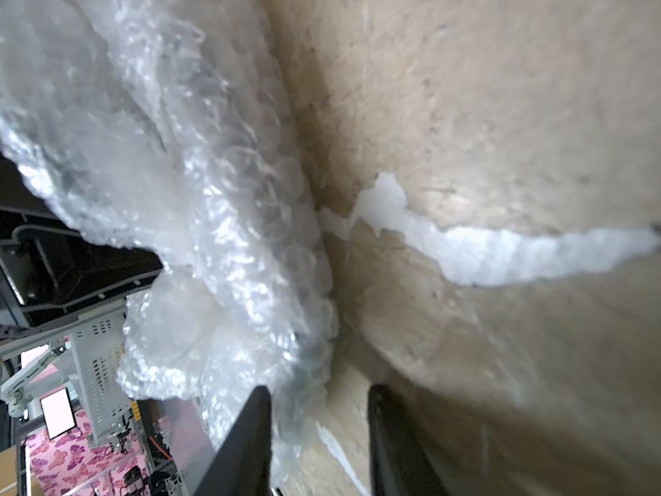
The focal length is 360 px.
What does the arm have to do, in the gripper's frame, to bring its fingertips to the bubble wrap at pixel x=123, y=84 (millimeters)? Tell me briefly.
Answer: Roughly 43 millimetres left, 74 millimetres up and 18 millimetres forward.
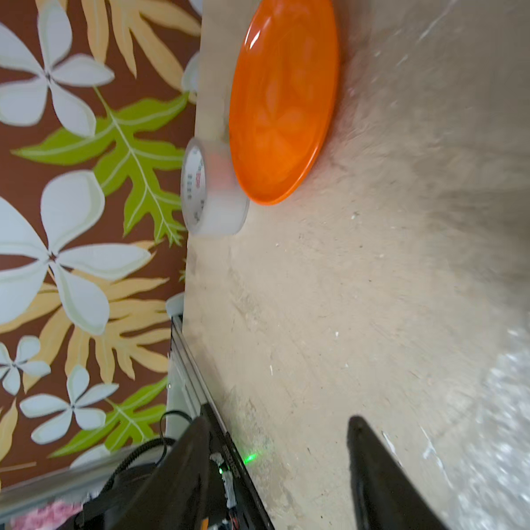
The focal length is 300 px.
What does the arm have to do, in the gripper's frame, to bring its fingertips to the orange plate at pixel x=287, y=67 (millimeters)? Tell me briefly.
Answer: Roughly 8 millimetres right, 112 millimetres up and 200 millimetres forward.
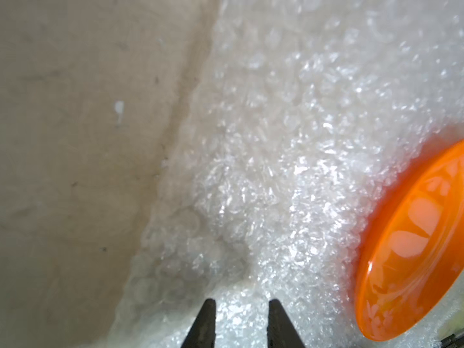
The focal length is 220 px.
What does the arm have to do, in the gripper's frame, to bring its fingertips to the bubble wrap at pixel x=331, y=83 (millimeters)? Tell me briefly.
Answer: Roughly 38 millimetres right, 84 millimetres up and 37 millimetres forward.
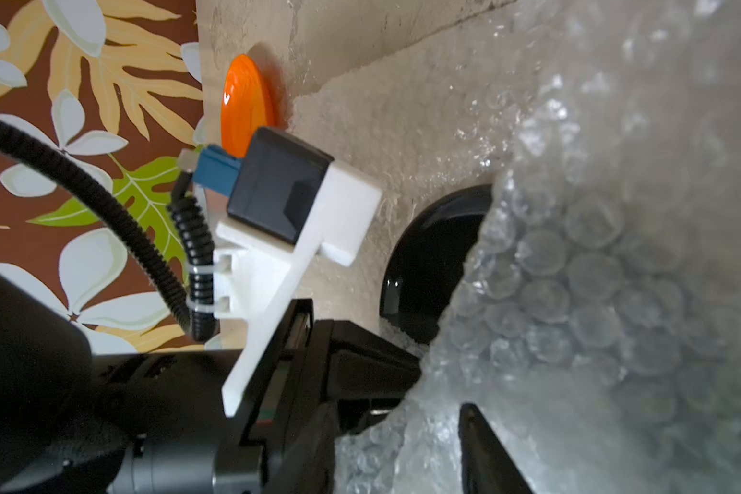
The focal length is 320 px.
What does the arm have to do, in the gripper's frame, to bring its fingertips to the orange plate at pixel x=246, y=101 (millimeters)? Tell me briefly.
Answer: Roughly 157 millimetres left, 57 millimetres up and 302 millimetres forward.
